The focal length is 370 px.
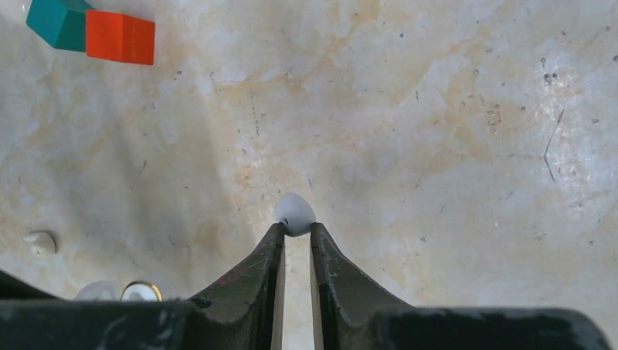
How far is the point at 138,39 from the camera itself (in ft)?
0.68

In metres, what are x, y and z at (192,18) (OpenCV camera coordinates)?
(-0.066, -0.088, 0.209)

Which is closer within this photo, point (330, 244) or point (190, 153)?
point (330, 244)

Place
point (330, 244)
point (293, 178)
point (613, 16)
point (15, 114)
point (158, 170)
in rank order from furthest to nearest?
point (15, 114) > point (158, 170) > point (293, 178) > point (613, 16) > point (330, 244)

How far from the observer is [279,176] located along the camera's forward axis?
0.21 metres

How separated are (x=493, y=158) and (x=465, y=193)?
0.068 feet

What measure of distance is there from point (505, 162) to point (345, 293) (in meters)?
0.13

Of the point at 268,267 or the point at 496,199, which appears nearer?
the point at 268,267

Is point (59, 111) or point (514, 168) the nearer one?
point (514, 168)

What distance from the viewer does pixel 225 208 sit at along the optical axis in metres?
0.23

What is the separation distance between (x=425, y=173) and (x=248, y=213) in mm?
104

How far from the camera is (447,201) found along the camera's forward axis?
183 millimetres

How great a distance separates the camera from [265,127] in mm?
207

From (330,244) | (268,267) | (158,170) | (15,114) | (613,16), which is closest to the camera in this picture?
(268,267)

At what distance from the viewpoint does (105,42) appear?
0.655ft

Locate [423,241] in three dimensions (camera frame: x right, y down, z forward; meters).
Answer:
(0.059, 0.034, 0.191)

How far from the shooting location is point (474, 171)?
0.18m

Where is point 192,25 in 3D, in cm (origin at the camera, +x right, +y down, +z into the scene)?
(-6.6, -8.5, 21.0)

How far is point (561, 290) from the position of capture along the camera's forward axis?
0.17 m

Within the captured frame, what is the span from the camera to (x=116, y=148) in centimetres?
24.4

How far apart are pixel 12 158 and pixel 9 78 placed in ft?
0.19

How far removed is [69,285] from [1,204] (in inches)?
3.39

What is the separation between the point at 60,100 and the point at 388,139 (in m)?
0.22
